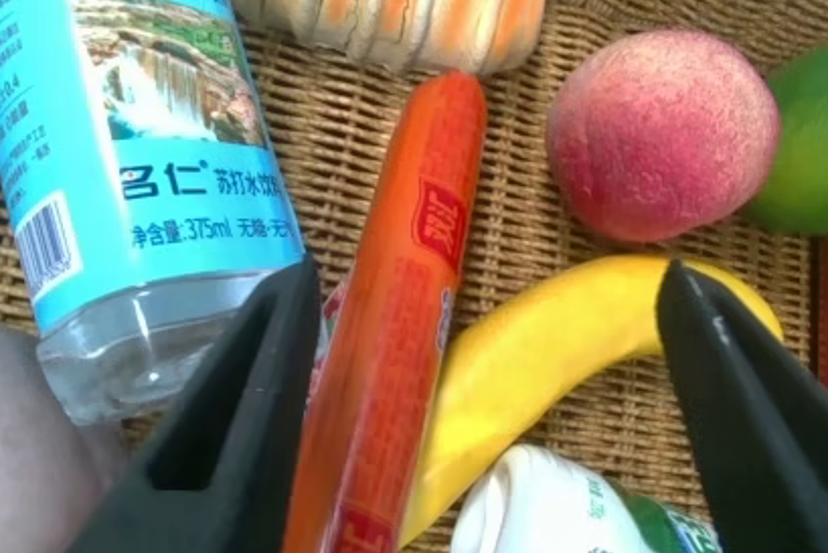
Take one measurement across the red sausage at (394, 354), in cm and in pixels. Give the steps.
Real size ≈ 2.8 cm
Edge pixels: (330, 341), (438, 364)
Size in pixels = √((438 - 330)² + (364 - 341)²) = 110 px
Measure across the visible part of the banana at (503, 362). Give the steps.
Real size ≈ 3.2 cm
Edge pixels: (475, 325), (542, 414)
Size in pixels = √((542 - 475)² + (414 - 325)²) = 111 px
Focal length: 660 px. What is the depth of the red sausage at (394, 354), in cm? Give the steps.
Distance from the camera = focal length · real size / size in pixels = 660 · 2.8 / 110 = 16.8 cm
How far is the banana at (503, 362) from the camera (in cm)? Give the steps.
Distance from the camera = focal length · real size / size in pixels = 660 · 3.2 / 111 = 19.0 cm
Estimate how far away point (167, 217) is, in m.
0.139
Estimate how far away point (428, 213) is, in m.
0.177
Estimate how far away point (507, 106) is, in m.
0.249
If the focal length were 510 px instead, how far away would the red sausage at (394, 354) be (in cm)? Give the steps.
Distance from the camera = focal length · real size / size in pixels = 510 · 2.8 / 110 = 13.0 cm
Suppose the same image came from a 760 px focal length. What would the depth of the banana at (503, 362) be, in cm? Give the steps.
Distance from the camera = focal length · real size / size in pixels = 760 · 3.2 / 111 = 21.9 cm
